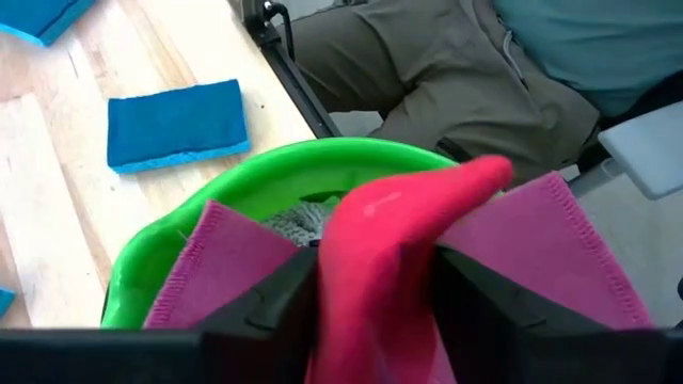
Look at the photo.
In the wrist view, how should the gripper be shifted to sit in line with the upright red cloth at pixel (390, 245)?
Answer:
right 0.0 cm, up 1.7 cm
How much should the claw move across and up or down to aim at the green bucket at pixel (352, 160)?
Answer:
left 0.7 cm, up 2.1 cm
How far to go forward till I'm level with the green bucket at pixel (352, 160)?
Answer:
4.0 cm
